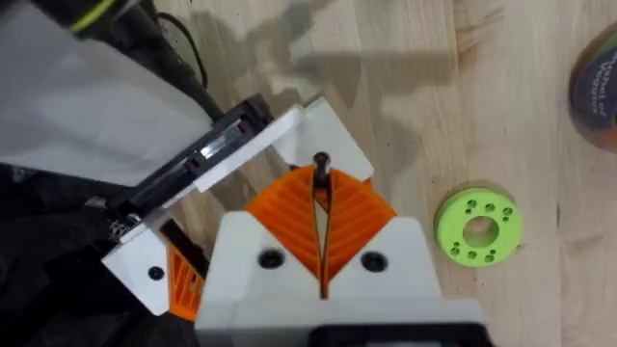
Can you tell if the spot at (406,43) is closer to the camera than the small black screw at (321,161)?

Nope.

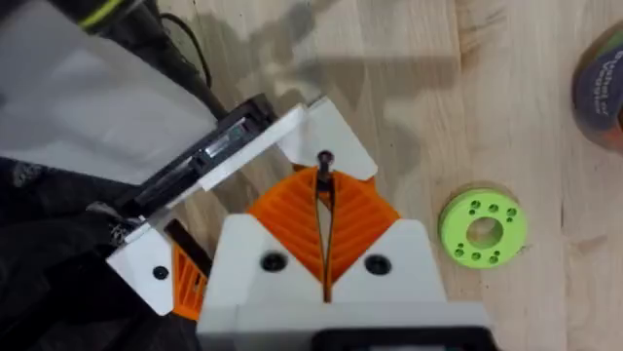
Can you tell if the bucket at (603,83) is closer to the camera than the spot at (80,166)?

Nope.

